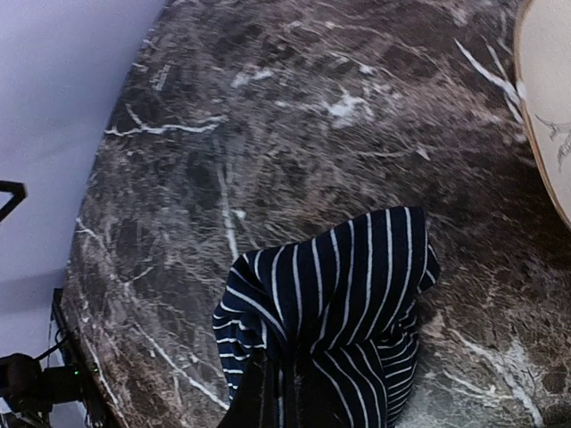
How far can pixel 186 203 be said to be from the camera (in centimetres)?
28.0

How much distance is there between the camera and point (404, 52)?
0.588ft

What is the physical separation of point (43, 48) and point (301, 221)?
488 millimetres

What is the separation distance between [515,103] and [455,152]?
51 millimetres

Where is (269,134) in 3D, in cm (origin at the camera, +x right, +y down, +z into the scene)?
(-0.6, -6.3, 23.5)

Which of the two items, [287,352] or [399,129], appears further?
[399,129]

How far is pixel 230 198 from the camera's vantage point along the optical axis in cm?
24.9

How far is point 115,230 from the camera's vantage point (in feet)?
1.180

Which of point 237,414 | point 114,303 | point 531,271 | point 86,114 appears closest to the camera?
point 237,414

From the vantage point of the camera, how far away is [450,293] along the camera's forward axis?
0.484ft

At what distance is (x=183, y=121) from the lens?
304mm

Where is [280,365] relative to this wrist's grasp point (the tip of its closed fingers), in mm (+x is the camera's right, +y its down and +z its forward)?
(1, -10, -15)

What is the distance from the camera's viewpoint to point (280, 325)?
3.24 inches

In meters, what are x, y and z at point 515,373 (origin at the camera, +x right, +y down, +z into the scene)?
(0.131, 0.088, 0.117)

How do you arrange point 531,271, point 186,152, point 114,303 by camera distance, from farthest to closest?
1. point 114,303
2. point 186,152
3. point 531,271

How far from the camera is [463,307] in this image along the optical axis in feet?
0.465

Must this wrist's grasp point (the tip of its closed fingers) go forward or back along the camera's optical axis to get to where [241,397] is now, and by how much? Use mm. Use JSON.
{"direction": "back", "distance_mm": 24}

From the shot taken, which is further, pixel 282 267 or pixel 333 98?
pixel 333 98

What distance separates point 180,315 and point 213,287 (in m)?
0.054

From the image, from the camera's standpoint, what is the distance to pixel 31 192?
1.356 feet

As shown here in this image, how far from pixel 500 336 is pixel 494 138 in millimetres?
111

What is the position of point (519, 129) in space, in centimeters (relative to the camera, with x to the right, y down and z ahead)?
(14.0, -4.9, 13.3)

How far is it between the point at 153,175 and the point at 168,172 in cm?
2.9

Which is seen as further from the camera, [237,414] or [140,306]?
[140,306]

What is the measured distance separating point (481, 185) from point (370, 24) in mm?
146

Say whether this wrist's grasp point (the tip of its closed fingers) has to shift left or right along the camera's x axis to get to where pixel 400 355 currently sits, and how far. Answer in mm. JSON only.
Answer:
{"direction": "right", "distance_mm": 61}

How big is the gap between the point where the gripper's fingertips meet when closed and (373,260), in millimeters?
48
